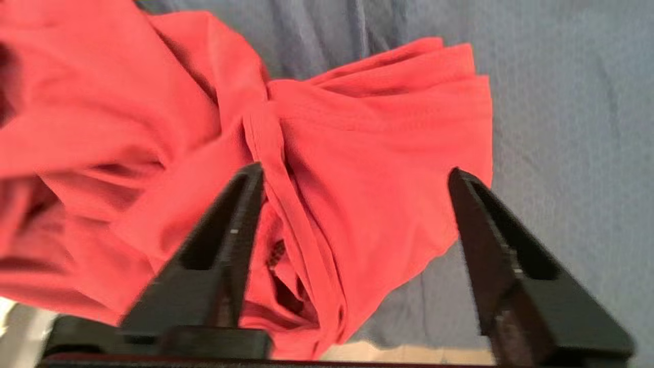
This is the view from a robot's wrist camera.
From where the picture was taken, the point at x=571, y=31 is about 23 cm away.
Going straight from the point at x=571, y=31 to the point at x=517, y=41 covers 4 cm.
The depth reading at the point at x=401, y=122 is 20 cm.
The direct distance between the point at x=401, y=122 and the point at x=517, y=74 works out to 10 cm.
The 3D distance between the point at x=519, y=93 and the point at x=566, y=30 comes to 6 cm.
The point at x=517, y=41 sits 23 cm from the camera.
